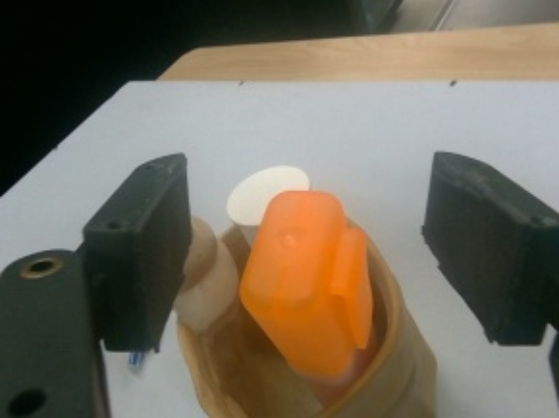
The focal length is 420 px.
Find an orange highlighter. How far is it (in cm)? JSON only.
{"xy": [305, 297], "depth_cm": 6.9}
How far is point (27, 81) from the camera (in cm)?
75.1
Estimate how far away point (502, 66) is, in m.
0.309
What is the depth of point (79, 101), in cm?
82.2
